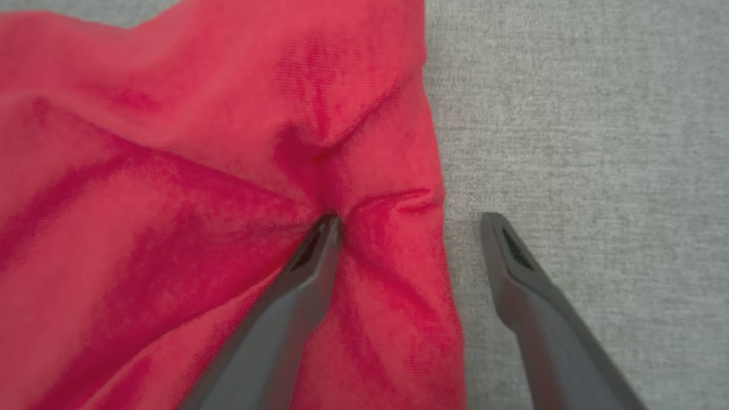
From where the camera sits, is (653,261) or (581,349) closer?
(581,349)

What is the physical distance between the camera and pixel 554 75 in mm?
107

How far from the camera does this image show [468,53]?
11.2 cm

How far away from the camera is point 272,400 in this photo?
0.067 metres

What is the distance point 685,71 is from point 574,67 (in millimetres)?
37

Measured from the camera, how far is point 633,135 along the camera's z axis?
0.329 feet

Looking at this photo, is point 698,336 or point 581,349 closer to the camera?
point 581,349

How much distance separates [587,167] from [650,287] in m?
0.038

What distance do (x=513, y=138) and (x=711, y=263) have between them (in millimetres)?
66

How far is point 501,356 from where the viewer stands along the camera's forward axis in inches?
3.64

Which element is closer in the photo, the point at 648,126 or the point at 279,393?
the point at 279,393

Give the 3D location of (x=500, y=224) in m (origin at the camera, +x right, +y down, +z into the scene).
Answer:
(0.036, 0.005, 0.092)

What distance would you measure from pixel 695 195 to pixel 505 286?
0.232 feet

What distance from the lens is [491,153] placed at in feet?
0.340

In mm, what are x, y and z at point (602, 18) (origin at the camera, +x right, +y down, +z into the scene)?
(81, -64, 110)

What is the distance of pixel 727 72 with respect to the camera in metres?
0.101

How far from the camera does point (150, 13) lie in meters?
0.129

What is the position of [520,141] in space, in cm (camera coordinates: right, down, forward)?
(4.8, -1.9, 10.4)

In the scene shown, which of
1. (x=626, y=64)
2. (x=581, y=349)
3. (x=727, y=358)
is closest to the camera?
(x=581, y=349)

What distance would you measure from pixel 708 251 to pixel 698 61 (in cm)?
6.4

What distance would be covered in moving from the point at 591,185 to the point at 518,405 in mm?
65

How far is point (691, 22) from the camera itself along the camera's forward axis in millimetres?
107

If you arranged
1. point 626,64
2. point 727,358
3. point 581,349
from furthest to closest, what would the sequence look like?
point 626,64, point 727,358, point 581,349
